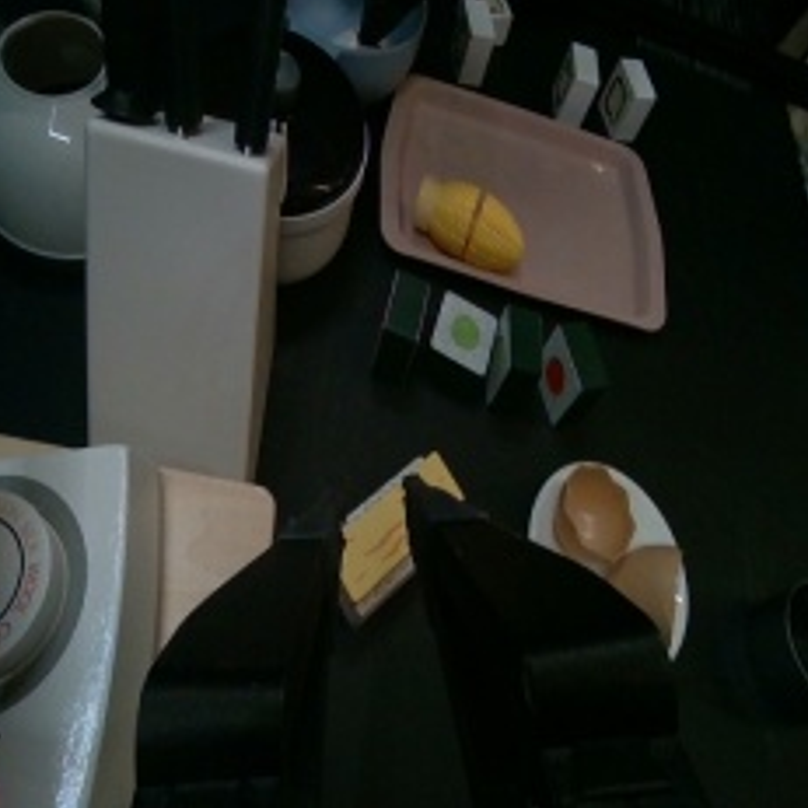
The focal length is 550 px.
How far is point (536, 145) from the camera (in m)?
0.441
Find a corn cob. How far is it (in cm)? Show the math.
Location: (463, 218)
Opposite edges: (418, 197), (521, 249)
Span in the image = √((521 - 418)² + (249 - 197)²) = 115 px
True span ≈ 7.2 cm
Distance = focal length · true span / span in the image = 550 · 7.2 / 115 = 34.4 cm
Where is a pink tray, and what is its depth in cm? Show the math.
Location: (582, 208)
Opposite edges: (383, 153), (660, 251)
Span in the image = √((660 - 383)² + (251 - 153)²) = 294 px
True span ≈ 21.7 cm
Distance = focal length · true span / span in the image = 550 · 21.7 / 294 = 40.6 cm
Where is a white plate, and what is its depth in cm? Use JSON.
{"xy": [652, 526], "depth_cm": 32.6}
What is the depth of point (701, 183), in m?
0.466
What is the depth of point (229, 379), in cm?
24.0
